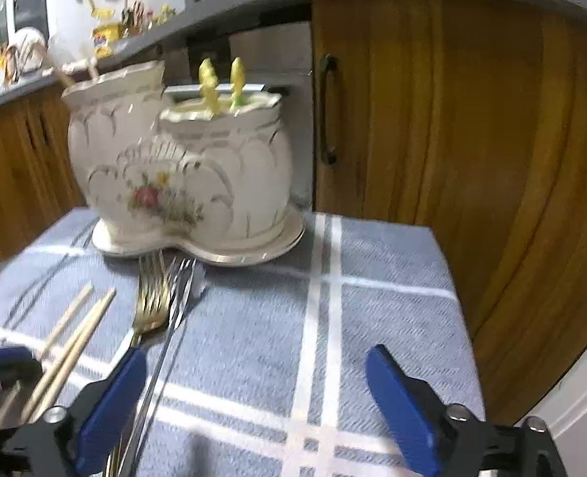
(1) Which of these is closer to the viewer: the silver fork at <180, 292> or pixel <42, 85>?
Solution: the silver fork at <180, 292>
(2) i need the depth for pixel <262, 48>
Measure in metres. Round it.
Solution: 0.43 metres
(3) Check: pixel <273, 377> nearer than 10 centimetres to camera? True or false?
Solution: false
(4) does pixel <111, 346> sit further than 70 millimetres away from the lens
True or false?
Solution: true
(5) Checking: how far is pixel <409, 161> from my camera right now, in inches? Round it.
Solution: 13 inches
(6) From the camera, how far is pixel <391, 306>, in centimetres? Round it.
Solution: 20 centimetres
